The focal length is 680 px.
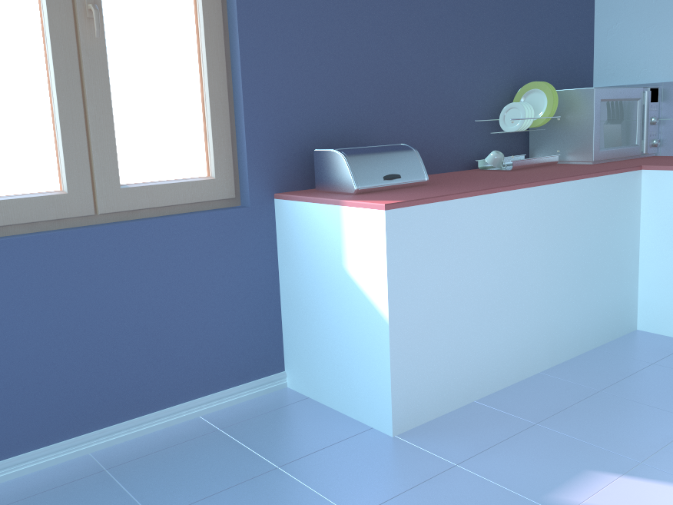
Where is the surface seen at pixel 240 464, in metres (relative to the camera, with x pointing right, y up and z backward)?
(-0.29, -0.64, -2.06)

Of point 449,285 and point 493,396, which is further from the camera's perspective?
point 493,396

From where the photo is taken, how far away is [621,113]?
326 centimetres

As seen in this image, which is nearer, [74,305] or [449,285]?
[74,305]

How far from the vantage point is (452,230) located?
225 centimetres

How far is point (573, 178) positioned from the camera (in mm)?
2662

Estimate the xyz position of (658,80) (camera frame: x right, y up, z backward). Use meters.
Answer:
(1.64, 0.88, -3.46)

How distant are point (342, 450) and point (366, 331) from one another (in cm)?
37

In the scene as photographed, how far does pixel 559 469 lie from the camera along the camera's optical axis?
1950 millimetres

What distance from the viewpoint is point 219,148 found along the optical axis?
2.39 metres

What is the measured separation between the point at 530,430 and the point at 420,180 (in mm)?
951

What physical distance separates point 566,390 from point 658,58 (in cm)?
194

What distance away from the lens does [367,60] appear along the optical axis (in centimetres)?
271

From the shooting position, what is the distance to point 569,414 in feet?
7.51

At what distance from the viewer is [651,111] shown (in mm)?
3417

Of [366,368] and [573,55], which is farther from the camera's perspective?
[573,55]

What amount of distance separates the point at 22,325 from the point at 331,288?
3.16 feet

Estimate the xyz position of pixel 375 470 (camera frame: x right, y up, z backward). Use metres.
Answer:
(0.11, -0.63, -1.99)

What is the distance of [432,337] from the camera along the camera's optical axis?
2.25 m

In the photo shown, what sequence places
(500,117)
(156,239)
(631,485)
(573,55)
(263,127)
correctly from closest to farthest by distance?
(631,485)
(156,239)
(263,127)
(500,117)
(573,55)

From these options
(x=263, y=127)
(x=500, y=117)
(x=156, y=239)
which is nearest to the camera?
(x=156, y=239)

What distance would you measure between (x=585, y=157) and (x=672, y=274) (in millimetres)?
650

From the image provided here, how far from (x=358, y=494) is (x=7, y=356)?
1088 millimetres
